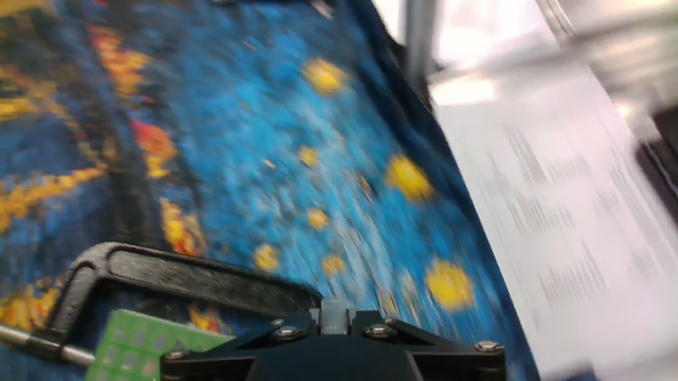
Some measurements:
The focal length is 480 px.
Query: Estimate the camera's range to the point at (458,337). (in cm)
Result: 48.0 centimetres.
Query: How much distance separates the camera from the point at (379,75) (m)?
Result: 0.609 metres.
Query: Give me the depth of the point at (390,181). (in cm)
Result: 55.2 centimetres.
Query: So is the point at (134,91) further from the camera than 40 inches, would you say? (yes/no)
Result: No.
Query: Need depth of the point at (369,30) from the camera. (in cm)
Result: 62.9 centimetres.
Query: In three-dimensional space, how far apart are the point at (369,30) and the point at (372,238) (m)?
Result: 0.282 metres.
